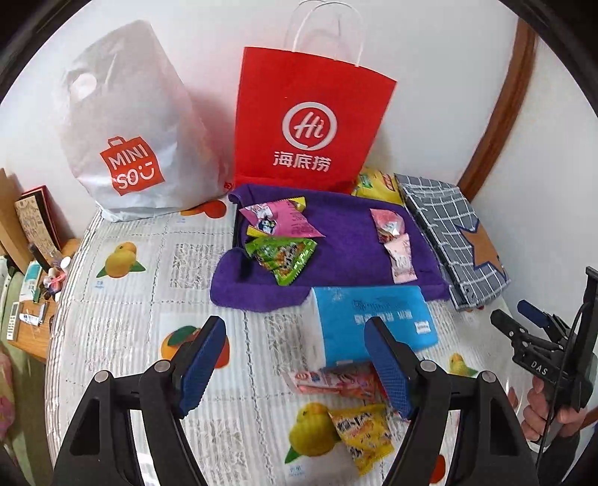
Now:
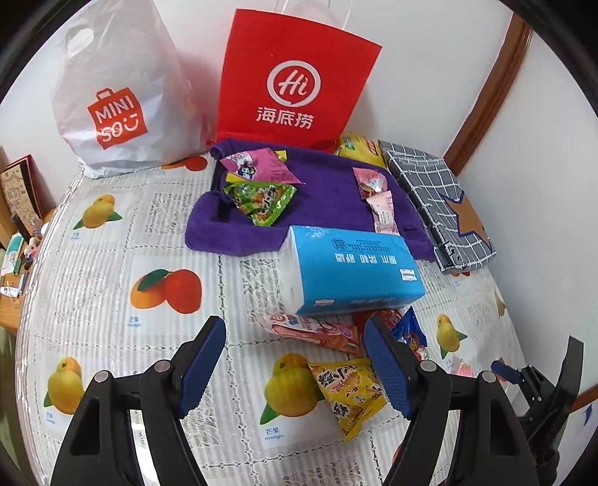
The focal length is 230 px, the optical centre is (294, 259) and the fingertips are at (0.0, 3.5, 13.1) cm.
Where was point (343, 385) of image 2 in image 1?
[358, 432]
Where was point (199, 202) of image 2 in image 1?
[222, 259]
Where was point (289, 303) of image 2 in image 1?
[311, 359]
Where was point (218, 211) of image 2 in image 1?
[241, 269]
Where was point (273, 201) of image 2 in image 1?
[294, 257]
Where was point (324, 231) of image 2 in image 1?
[344, 293]
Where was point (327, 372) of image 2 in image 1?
[345, 419]
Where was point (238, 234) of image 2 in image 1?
[262, 292]
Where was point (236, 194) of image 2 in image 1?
[259, 255]
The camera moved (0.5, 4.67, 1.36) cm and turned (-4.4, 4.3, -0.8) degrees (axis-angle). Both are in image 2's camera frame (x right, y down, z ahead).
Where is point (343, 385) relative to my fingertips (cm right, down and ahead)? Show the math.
In image 1: (358, 432)
Lens distortion: too large to triangulate
Estimated depth ≈ 17.5 cm
Right of the camera ≈ 4.2 cm
Down from the camera ≈ 10.9 cm
From the fingertips = (right, down, depth) - fingertips = (4.2, 10.9, 17.5) - (0.0, 3.5, 13.1) = (4.2, 7.4, 4.4) cm
Between the fingers? no
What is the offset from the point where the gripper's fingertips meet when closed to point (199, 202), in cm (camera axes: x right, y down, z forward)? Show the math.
In image 1: (222, 259)
Lens distortion: too large to triangulate
Estimated depth ≈ 24.6 cm
Right of the camera ≈ -11.2 cm
Down from the camera ≈ -6.7 cm
From the fingertips = (right, down, depth) - fingertips = (-11.2, -6.7, 24.6) - (0.0, 3.5, 13.1) = (-11.2, -10.2, 11.5) cm
Between the fingers? no
